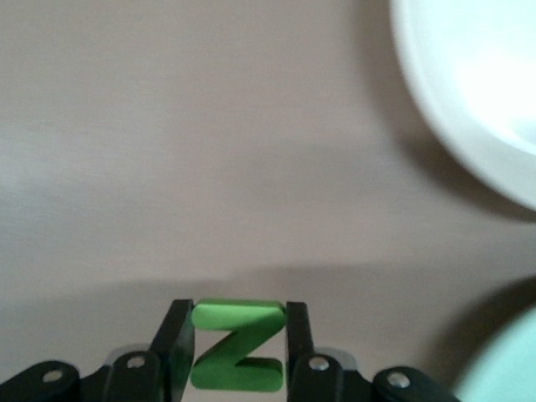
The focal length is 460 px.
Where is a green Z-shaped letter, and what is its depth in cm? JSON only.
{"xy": [225, 368], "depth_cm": 15.1}
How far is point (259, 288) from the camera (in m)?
0.208
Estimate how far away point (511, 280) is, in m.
0.212
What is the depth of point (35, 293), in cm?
20.4
